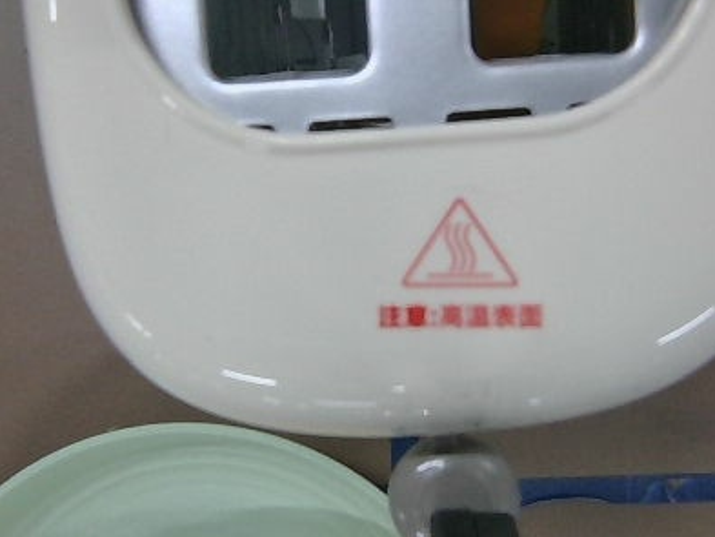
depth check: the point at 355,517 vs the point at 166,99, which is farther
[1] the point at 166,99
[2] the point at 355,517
[2] the point at 355,517
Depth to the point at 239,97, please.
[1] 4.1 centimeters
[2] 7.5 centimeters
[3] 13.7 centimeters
[3] 13.7 centimeters
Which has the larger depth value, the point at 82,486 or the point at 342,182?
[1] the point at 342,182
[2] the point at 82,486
[2] the point at 82,486
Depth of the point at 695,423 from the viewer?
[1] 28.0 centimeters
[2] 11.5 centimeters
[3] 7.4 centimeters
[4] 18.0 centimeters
[1] 28.0 centimeters
